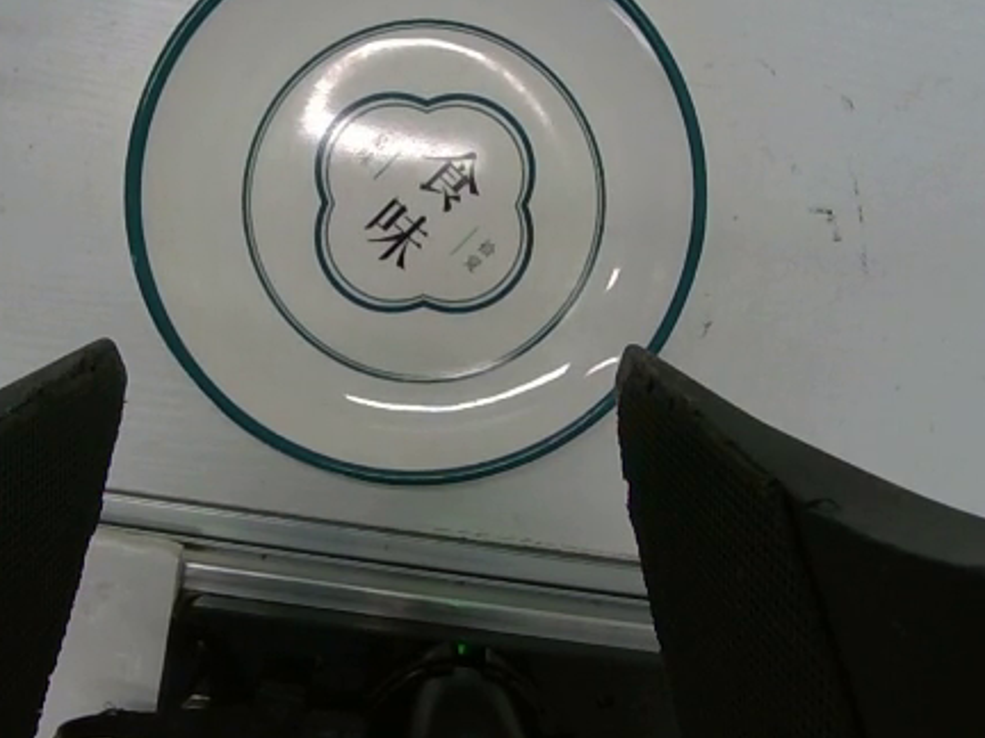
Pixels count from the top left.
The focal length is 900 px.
### Robot self-check: advance 5 centimeters in gripper direction; still short of the white plate at (x=416, y=174)? Format: JSON
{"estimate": true}

